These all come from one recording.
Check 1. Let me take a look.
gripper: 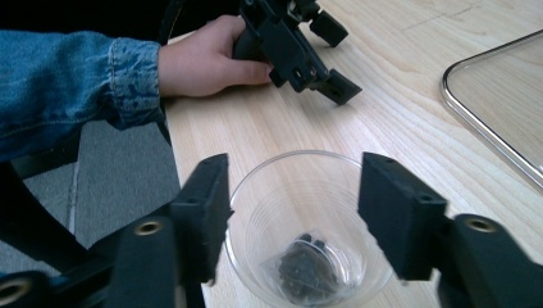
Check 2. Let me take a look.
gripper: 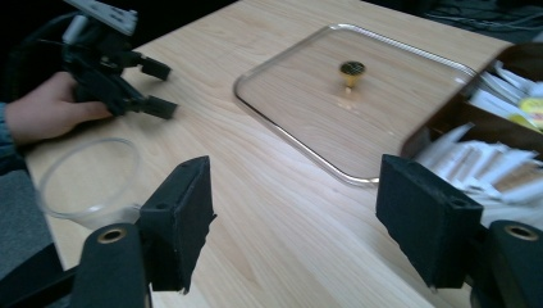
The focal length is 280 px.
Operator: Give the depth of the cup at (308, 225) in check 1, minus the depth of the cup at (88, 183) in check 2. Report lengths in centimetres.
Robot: -10.8 centimetres.
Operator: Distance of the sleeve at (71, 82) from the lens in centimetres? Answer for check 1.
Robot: Roughly 25.1 centimetres.
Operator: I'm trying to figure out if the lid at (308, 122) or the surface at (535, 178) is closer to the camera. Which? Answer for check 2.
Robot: The surface at (535, 178).
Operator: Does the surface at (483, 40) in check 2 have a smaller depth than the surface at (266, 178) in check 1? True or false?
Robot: False.
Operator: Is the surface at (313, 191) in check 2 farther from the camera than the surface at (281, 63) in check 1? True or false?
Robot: True.
